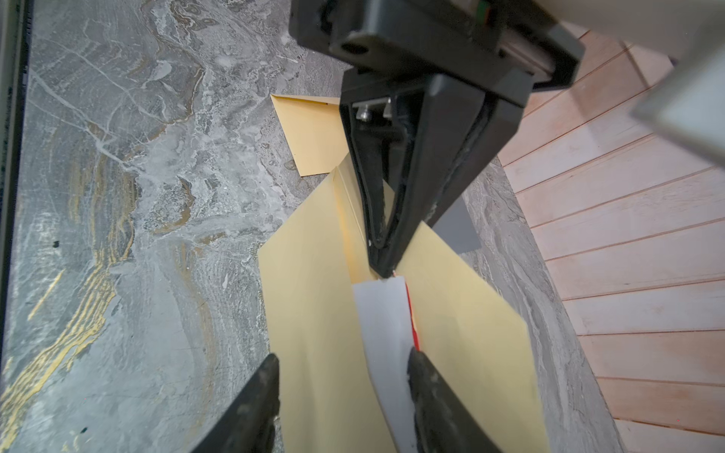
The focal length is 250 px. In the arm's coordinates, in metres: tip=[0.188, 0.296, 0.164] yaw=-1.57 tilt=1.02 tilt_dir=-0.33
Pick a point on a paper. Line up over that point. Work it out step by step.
Paper: pixel (308, 115)
Going straight down, the gripper lands at: (264, 363)
Offset right in the picture: about 0.011 m
Offset up in the picture: about 0.271 m
Picture right, in the arm's axes = (cos(yaw), sin(yaw)) = (cos(-1.57), sin(-1.57)) = (0.001, -1.000)
Picture up, in the arm's axes = (-sin(yaw), cos(yaw)) = (1.000, 0.001)
Move = offset right * picture right + offset up * picture up = 0.011 * (0.001, -1.000) + 0.271 * (1.000, 0.001) = (0.271, -0.011) m
Goal = tip + move = (0.188, 0.296) + (0.271, -0.011) = (0.459, 0.285) m
Distance to move = sqrt(0.271^2 + (-0.011)^2) = 0.271 m
Already lined up (within 0.02 m)? 0.271 >= 0.02, so no
